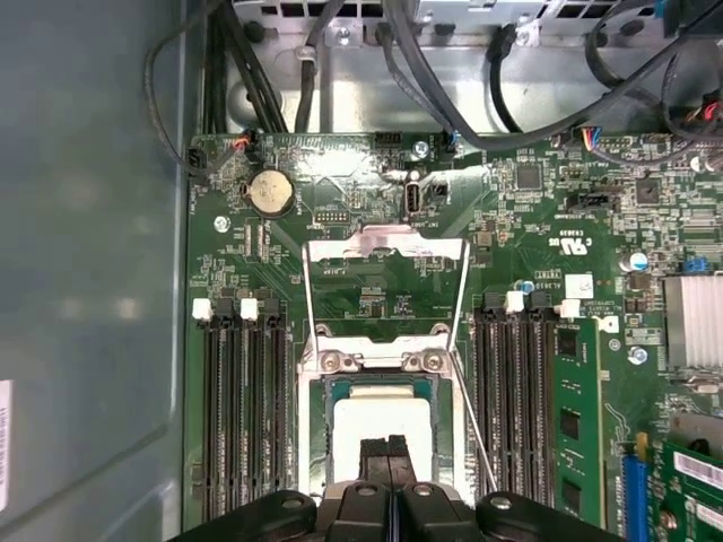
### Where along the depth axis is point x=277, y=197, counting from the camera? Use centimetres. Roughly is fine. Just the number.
21

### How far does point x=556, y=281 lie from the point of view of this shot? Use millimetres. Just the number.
211

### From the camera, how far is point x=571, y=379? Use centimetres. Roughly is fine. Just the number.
19

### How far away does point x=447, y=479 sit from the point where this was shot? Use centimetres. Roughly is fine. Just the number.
20

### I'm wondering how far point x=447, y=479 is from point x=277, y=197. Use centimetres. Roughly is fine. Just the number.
15

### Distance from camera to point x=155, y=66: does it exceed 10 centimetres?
Yep

